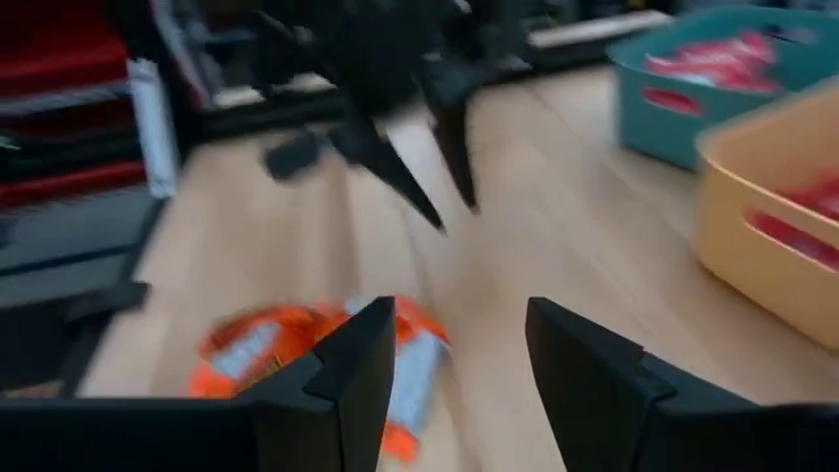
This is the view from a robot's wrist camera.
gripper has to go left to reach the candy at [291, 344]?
yes
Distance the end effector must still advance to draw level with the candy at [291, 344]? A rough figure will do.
approximately 123 mm
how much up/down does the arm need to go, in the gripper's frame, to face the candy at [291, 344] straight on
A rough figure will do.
95 mm down
